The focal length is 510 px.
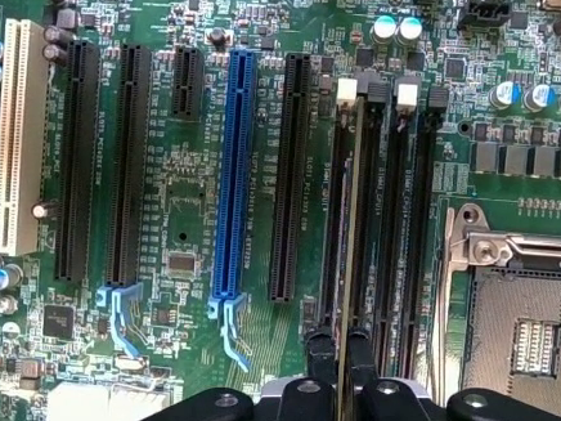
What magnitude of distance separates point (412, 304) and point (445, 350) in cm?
2.2

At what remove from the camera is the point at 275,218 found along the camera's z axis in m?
0.186

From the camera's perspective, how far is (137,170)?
0.639ft

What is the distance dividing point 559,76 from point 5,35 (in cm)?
20.3

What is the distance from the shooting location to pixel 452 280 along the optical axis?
188 mm

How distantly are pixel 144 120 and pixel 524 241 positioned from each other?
0.490ft

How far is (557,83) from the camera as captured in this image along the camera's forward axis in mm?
183

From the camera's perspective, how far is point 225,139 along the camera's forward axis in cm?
18.7

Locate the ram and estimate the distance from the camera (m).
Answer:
[349, 225], 0.185 m

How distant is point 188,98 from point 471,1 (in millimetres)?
107

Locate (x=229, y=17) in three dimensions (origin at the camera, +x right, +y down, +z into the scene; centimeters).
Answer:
(-1.9, -7.4, 19.3)

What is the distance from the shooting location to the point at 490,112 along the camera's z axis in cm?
18.5

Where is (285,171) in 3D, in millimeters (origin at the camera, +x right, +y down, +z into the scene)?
(2, -14, 186)

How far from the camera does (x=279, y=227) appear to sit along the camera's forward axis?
185 millimetres

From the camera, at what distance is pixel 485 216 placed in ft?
0.613
